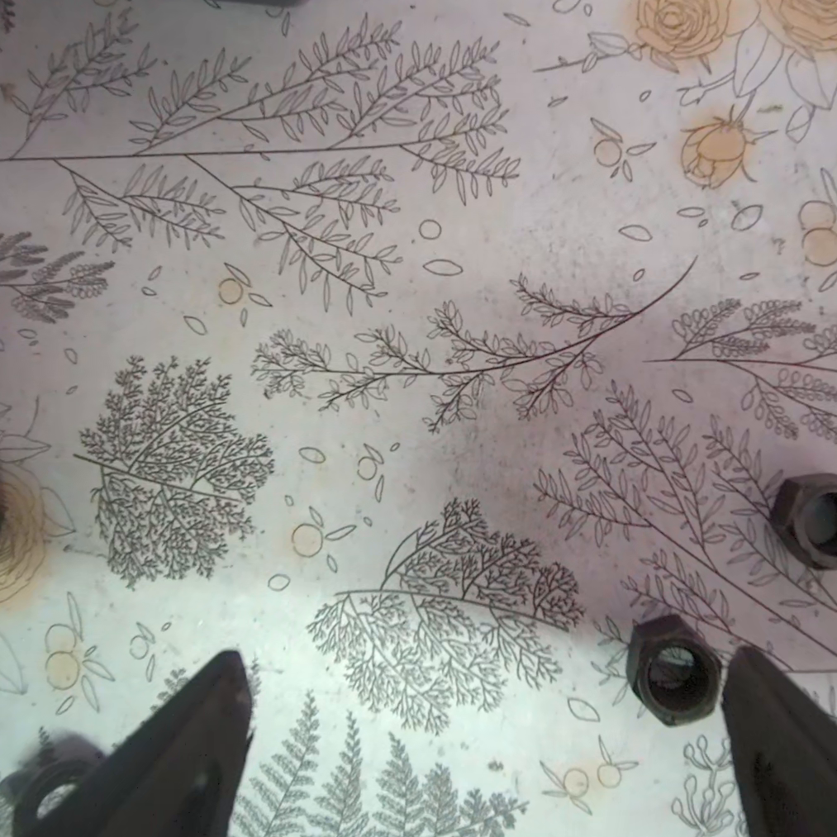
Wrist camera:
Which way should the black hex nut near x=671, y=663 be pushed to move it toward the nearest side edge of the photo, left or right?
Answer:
right
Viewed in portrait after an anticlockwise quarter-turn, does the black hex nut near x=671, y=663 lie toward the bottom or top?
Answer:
top
